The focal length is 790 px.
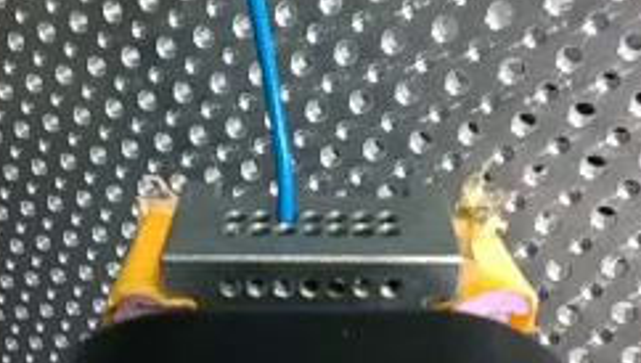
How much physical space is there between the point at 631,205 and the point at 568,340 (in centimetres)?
6.5

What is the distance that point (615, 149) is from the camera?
0.281 metres

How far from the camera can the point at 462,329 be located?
0.086 m

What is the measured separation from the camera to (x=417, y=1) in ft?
0.948

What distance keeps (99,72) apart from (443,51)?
16.1 centimetres

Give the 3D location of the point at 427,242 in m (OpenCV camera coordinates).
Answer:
(0.015, 0.009, 0.114)

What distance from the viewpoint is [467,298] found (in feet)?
0.382

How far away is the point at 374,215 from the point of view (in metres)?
0.119

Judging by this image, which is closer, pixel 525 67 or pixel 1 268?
pixel 525 67

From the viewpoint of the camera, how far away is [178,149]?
1.174ft

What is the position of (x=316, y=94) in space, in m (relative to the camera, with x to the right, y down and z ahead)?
(-0.002, -0.035, 0.319)

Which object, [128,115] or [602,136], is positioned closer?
[602,136]

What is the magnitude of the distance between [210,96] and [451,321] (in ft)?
0.869

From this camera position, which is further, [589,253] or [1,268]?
[1,268]

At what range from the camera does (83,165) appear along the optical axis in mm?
385

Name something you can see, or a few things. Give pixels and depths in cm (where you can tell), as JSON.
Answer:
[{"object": "blue cable", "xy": [260, 27]}, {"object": "metal connector", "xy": [305, 242], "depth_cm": 11.3}, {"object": "perforated table", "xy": [607, 56], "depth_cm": 27.0}]

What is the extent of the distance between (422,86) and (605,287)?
103 millimetres

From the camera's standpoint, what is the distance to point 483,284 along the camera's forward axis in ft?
0.389
